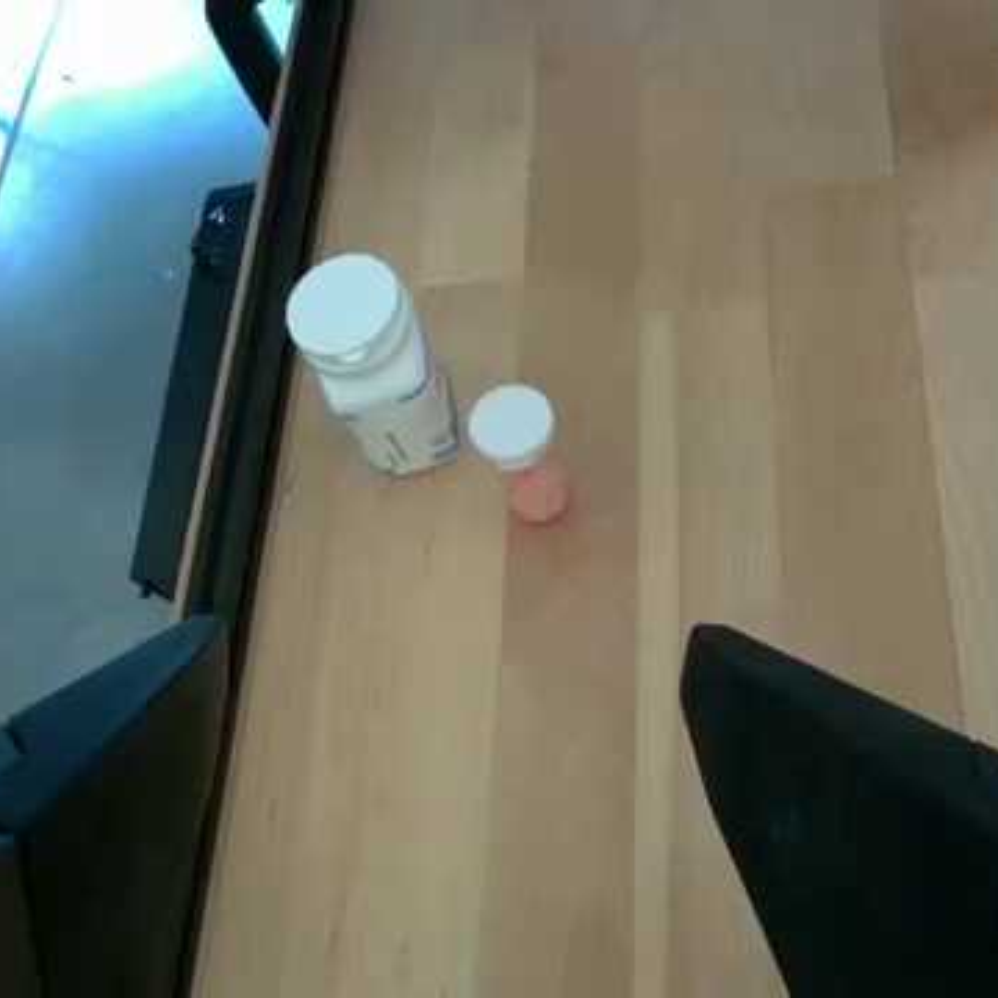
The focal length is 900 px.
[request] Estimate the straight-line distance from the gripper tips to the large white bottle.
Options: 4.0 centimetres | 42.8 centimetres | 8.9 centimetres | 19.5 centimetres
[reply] 19.5 centimetres
